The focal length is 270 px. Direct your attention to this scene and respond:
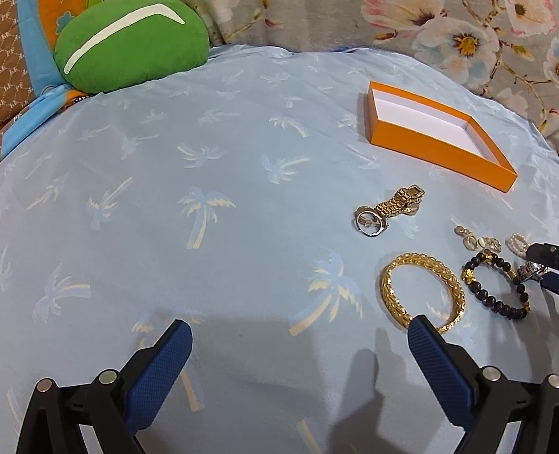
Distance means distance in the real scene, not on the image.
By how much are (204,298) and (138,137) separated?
0.708 ft

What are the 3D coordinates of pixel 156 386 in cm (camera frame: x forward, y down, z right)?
(7.5, 5.5, -4.5)

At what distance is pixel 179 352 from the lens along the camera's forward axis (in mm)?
98

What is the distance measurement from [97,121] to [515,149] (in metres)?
0.74

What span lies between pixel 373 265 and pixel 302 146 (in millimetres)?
146

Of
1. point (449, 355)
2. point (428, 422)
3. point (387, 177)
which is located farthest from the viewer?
point (387, 177)

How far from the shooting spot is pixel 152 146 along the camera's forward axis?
24.2 centimetres

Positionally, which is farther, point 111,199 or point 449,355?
point 111,199

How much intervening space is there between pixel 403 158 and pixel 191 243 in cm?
23.7

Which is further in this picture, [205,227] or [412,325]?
[205,227]

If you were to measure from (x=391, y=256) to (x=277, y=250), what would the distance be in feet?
0.25

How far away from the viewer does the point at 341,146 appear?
267 mm

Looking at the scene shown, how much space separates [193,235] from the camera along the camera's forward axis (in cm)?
16.7

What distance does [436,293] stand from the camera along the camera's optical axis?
14.8 cm

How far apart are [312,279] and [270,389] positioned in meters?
0.07

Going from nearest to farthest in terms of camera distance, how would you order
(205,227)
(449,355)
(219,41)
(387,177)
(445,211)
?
(449,355), (205,227), (445,211), (387,177), (219,41)

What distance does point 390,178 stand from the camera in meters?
0.23

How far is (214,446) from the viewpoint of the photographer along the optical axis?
0.09m

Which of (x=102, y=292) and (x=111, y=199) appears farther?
(x=111, y=199)

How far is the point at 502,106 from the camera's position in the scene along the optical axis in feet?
1.56

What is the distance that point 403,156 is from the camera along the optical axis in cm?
27.1

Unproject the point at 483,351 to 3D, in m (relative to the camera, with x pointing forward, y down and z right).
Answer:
(0.117, 0.078, 0.128)

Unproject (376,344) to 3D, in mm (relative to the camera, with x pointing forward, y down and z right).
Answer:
(124, 62, 51)
